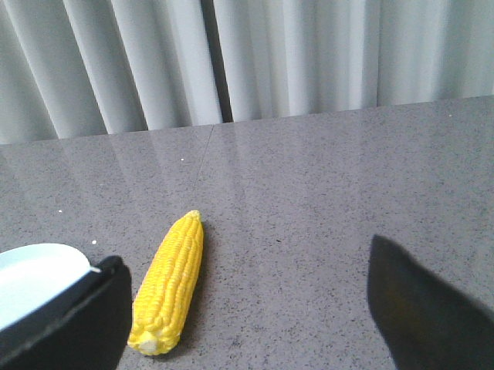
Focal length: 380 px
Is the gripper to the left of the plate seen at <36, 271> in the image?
no

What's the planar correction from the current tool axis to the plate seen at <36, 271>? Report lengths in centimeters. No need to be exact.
left 25 cm and down 19 cm

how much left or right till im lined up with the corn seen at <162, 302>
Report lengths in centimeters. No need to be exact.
left 7 cm

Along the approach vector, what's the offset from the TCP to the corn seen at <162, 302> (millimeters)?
166 mm

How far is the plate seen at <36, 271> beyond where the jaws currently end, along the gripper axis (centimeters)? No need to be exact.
28 cm

